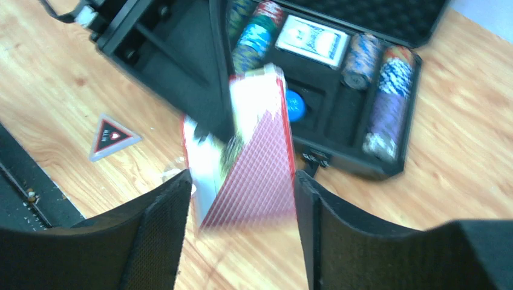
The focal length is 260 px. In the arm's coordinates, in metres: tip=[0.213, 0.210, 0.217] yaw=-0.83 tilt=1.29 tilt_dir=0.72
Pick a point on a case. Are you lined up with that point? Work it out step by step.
Case: at (339, 121)
Where the gripper would land, going straight down: (243, 180)
Gap right in the image ~ 0.136 m
Gap up in the image ~ 0.135 m
Image right, in the arm's axes = (cos(yaw), sin(yaw)) = (cos(-0.83), sin(-0.83)) = (0.675, -0.738)
Image up, in the arm's axes = (-sin(yaw), cos(yaw)) = (0.738, 0.675)
Move = gap right * image right + gap up * image up = 0.136 * (0.675, -0.738) + 0.135 * (0.738, 0.675) = (0.191, -0.009) m
Target = tip + move = (0.213, 0.210) + (0.191, -0.009) = (0.404, 0.201) m
Distance to move = sqrt(0.191**2 + (-0.009)**2) = 0.191 m
Lined up (within 0.02 m)? 0.191 >= 0.02, so no
